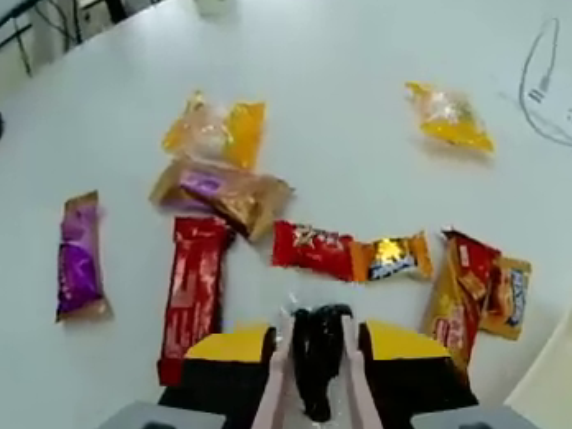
How far away from the viewer does the orange-red packet at column 477, row 295 sit? (Unit: centimeters) No need to be exact.

around 15 cm

quick q: the yellow bag at column 216, row 129 under 50 cm from the cam? True or false?

true

Determine whether the yellow packet at column 449, row 117 or the long red bar at column 191, row 290 is closer to the camera.

the long red bar

What is the distance between the yellow packet at column 449, row 117 and the round white table at column 327, row 36, measured point to point? (Unit: centimeters) No need to be exact.

around 17 cm

How much further from the lens than the brown-purple packet at column 221, row 198 is the round white table at column 327, row 36? (Unit: centimeters) No need to be exact.

around 11 cm

How much further from the camera does the surface at column 97, row 244 appear to be than the red-and-gold strip at column 352, row 253? (Unit: centimeters) No need to be exact.

around 3 cm

